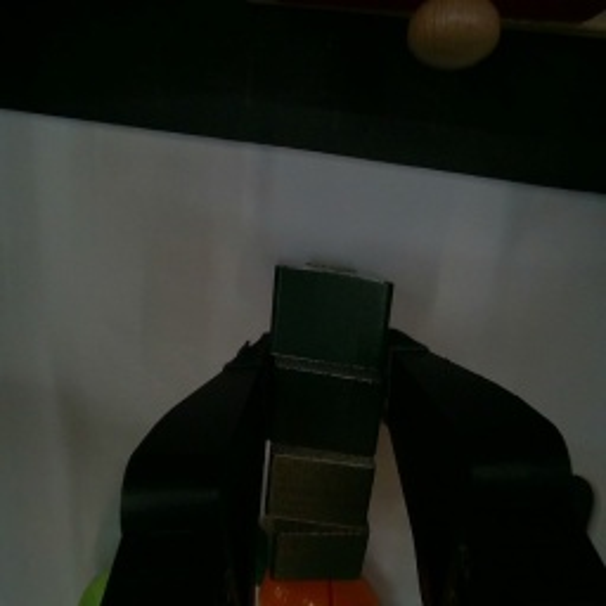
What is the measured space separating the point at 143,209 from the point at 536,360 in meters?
0.193

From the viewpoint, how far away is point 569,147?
151 millimetres

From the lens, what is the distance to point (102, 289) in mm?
191

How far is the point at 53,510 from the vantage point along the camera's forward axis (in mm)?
225

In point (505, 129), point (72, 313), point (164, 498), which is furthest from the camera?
point (72, 313)

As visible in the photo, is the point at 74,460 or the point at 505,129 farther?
the point at 74,460

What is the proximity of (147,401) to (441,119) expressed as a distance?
7.03 inches

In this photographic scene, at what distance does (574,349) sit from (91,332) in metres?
0.237

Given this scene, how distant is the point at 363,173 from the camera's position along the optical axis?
16.3 centimetres

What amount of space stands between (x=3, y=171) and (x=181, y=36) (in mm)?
106

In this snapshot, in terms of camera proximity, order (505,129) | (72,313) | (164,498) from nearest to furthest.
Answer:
(164,498) < (505,129) < (72,313)

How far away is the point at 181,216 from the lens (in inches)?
7.03

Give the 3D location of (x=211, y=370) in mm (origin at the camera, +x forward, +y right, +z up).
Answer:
(193, -48, -27)

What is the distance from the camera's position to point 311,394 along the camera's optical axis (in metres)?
0.116

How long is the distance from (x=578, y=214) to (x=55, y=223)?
0.800 ft

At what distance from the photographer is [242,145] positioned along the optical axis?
0.169m

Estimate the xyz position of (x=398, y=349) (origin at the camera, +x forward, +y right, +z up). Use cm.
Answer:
(11.8, 3.0, -1.1)

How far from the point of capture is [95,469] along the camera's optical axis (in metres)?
0.215

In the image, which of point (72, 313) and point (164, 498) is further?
point (72, 313)

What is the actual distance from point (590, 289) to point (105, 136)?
0.744 ft

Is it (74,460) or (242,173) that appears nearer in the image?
(242,173)

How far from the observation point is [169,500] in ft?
0.230

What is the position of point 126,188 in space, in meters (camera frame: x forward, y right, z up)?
(0.179, -0.086, 0.041)
